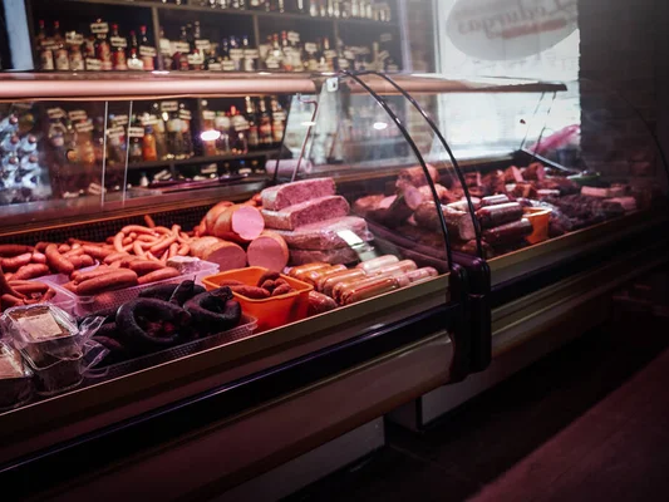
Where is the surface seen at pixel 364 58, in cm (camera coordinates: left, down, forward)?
(-34, -216, 701)

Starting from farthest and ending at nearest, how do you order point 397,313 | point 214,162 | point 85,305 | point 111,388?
1. point 214,162
2. point 397,313
3. point 85,305
4. point 111,388

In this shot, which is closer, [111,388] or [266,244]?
[111,388]

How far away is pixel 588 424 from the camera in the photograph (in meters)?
3.19

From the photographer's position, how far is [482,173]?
14.4ft

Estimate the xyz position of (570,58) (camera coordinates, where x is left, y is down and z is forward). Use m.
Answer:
(-2.16, -1.76, 5.75)

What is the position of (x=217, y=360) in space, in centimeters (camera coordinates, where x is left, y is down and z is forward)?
(36, 34, 193)

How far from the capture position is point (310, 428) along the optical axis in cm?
217

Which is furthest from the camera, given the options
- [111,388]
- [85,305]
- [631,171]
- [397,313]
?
[631,171]

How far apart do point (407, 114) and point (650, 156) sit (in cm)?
189

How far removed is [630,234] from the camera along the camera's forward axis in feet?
12.8

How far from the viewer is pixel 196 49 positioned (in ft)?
18.3

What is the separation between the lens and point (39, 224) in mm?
2606

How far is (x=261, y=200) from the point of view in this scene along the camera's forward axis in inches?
122

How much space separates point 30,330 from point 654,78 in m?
4.51

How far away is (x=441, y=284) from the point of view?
2669 mm

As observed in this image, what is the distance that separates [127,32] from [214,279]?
12.2ft

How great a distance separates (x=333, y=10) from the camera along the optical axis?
6.56 m

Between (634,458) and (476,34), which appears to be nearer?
(634,458)

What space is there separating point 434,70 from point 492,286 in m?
5.36

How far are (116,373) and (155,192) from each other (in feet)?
5.19

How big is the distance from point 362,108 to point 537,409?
6.34 ft

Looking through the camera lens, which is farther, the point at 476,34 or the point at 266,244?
the point at 476,34
